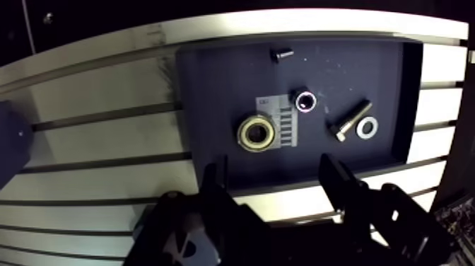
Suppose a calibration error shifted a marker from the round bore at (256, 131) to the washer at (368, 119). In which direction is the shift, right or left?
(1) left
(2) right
2
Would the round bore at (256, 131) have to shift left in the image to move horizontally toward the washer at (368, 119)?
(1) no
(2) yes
1
